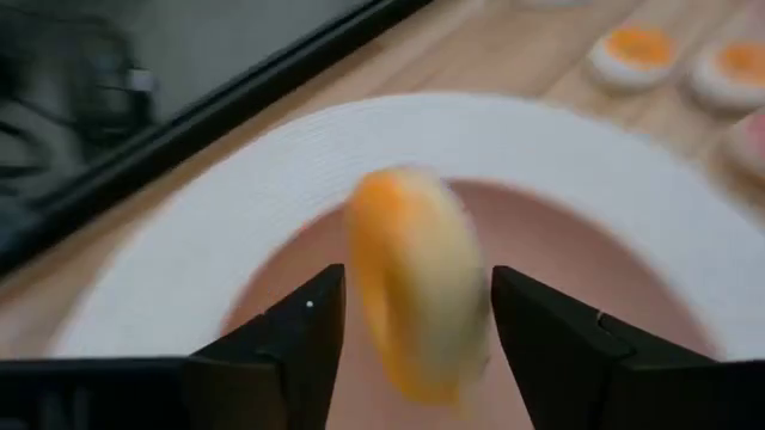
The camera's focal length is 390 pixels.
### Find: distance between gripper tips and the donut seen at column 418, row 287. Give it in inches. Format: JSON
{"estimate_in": 0.4}

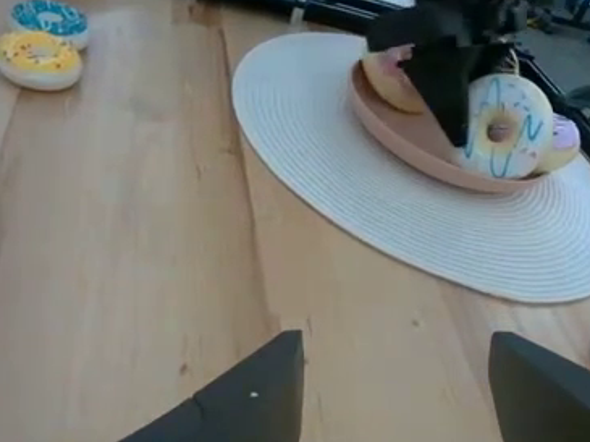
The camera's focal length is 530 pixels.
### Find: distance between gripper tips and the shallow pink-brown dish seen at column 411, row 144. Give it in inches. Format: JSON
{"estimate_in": 12.1}

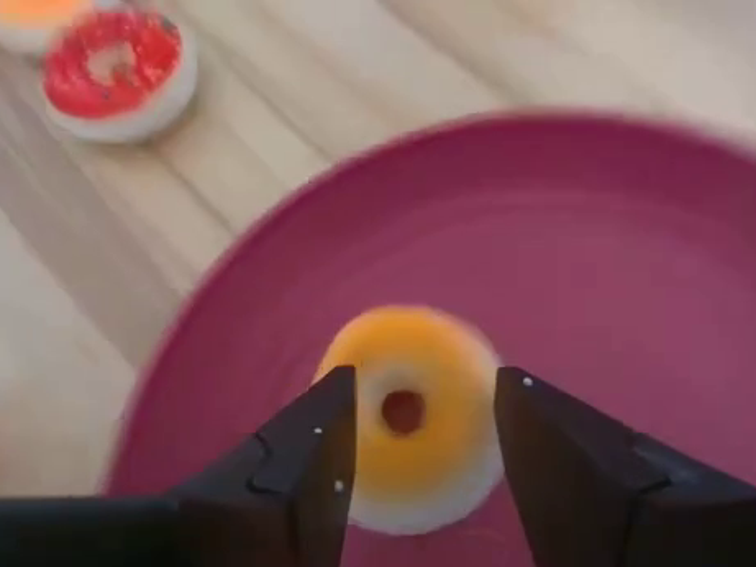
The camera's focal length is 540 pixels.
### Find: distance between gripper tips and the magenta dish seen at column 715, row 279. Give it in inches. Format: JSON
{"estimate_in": 3.1}

